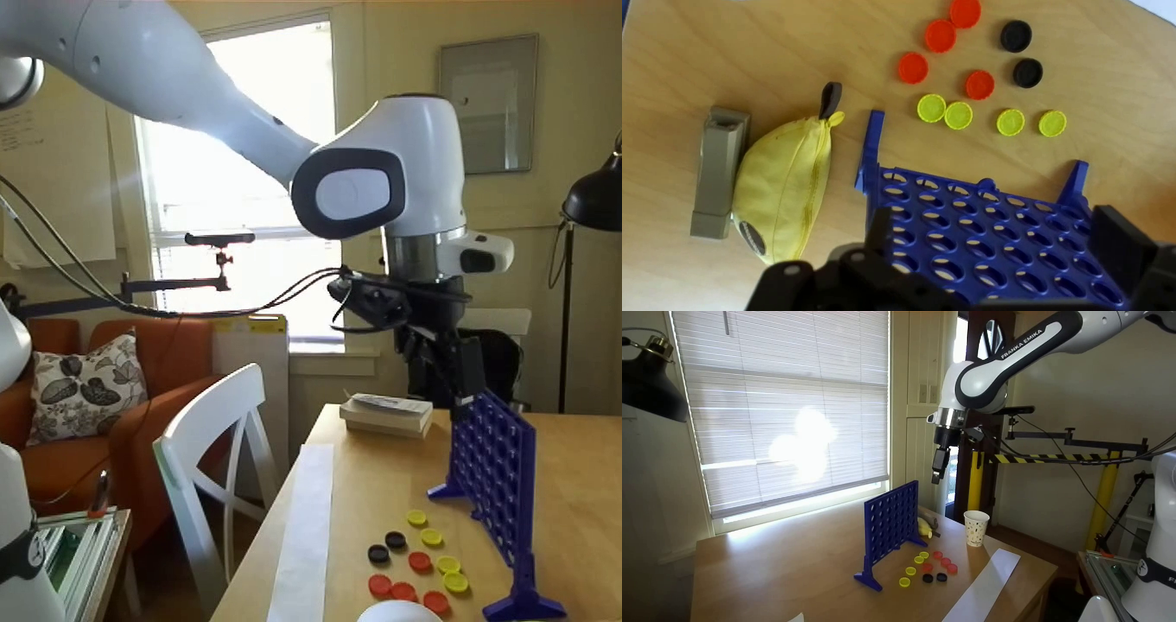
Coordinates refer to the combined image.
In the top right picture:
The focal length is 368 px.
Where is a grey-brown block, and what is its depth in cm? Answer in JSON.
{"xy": [715, 176], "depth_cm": 38.5}
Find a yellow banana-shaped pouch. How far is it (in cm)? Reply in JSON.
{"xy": [781, 192], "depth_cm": 39.6}
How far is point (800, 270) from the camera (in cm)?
10.8
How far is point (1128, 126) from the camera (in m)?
0.451
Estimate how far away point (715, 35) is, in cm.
36.0
